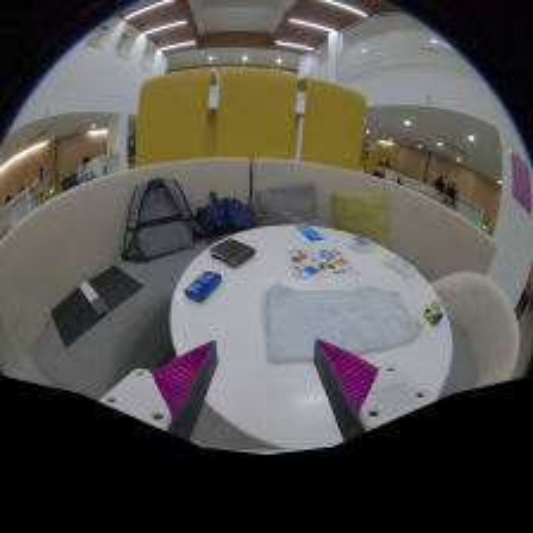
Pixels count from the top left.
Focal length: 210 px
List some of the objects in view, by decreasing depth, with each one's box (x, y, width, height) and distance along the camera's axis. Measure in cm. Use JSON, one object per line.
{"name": "yellow green pillow", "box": [333, 193, 55, 54], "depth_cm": 128.7}
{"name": "gray pillow", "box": [255, 181, 69, 45], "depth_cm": 127.7}
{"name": "dark blue bag", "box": [197, 193, 58, 43], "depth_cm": 120.6}
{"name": "gray backpack", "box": [121, 178, 84, 84], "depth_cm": 104.0}
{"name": "blue card", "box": [295, 226, 29, 14], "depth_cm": 82.1}
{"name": "sticker sheet", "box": [288, 250, 69, 28], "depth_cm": 63.7}
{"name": "black wallet", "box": [209, 238, 48, 28], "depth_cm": 61.9}
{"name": "blue packet", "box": [183, 271, 38, 31], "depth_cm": 47.2}
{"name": "light blue towel", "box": [264, 286, 157, 76], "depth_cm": 42.8}
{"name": "yellow and blue box", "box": [424, 300, 19, 26], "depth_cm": 42.3}

